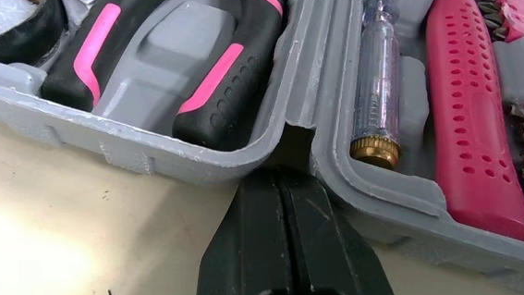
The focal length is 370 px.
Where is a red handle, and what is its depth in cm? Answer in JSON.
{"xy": [475, 173], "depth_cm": 8.8}
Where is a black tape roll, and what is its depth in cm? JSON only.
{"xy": [30, 40], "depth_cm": 9.8}
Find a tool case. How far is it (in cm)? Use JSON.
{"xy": [396, 206], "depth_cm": 7.7}
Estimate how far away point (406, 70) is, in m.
0.112
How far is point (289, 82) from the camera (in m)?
0.089
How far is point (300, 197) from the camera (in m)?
0.074
